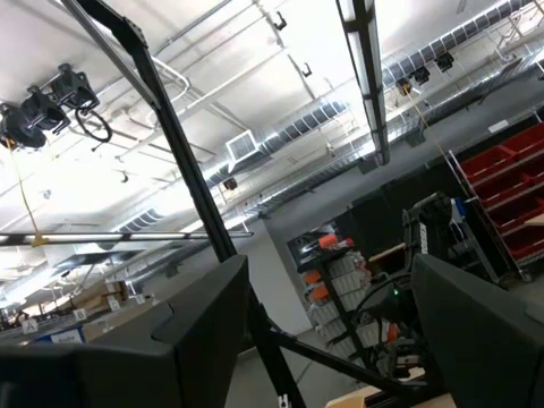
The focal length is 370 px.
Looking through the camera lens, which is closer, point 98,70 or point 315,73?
point 98,70

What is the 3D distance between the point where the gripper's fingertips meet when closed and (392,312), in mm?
524

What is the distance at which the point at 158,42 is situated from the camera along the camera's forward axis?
2.56 meters

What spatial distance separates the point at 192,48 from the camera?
2.71 metres

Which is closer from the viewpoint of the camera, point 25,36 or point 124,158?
point 25,36

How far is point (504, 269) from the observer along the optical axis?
3.85 metres

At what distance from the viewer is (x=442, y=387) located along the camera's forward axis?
0.65m

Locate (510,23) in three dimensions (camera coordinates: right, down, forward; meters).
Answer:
(2.606, -1.976, 3.823)

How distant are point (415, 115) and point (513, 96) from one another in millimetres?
1353

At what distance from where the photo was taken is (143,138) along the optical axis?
11.471 feet

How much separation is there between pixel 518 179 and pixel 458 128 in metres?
1.10

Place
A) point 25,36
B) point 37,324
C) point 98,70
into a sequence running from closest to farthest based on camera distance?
point 25,36, point 98,70, point 37,324

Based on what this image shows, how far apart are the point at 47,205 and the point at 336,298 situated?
3012 mm

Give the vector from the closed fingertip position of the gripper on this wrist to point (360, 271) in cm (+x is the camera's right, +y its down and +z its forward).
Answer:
(57.6, 42.9, 229.3)

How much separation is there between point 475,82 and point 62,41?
4.32 meters

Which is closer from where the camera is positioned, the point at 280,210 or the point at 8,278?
the point at 8,278

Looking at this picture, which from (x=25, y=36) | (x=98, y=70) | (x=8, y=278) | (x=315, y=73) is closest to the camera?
(x=25, y=36)

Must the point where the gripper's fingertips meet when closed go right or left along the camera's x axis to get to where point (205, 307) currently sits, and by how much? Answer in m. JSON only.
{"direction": "left", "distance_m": 0.030}

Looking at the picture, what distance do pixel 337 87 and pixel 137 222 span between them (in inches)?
110.18

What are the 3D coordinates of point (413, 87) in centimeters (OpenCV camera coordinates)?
(168.1, -138.2, 425.8)

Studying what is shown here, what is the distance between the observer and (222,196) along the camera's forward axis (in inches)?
194.66

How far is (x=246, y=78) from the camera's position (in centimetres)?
324.6

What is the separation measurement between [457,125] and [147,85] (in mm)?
4910

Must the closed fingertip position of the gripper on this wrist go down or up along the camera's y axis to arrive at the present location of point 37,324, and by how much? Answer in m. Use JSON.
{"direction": "down", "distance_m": 0.961}

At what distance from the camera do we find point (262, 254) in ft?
16.47

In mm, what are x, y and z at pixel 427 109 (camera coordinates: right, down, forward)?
(1972, -1197, 4514)

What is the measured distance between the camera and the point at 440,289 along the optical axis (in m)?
0.09
